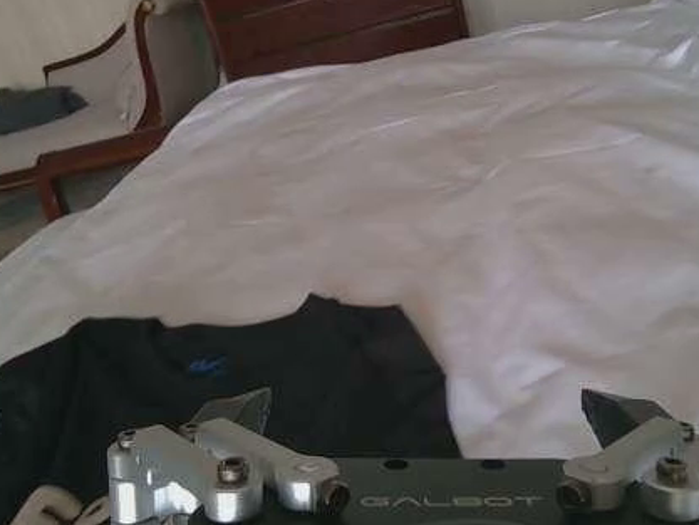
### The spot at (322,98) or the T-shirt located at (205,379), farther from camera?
The more distant is the spot at (322,98).

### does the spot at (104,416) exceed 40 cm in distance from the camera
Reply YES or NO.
YES.

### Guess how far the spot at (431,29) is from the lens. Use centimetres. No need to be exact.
The spot at (431,29) sits about 282 cm away.

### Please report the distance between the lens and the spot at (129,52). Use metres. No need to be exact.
Around 2.93 m.

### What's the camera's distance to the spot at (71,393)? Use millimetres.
About 551 mm from the camera.

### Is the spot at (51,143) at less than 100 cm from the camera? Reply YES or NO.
NO.

